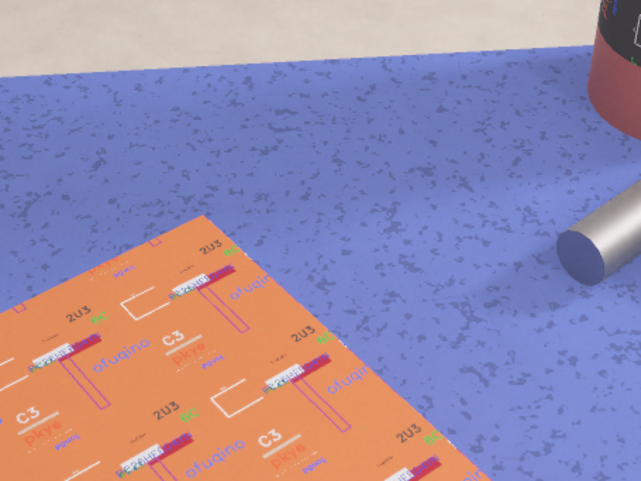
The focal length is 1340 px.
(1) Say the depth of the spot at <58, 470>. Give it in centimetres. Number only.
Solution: 42.9
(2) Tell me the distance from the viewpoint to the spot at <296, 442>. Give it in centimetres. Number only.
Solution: 43.7
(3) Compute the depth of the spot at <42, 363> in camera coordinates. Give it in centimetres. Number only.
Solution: 46.3
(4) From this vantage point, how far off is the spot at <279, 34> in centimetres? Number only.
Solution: 210.4
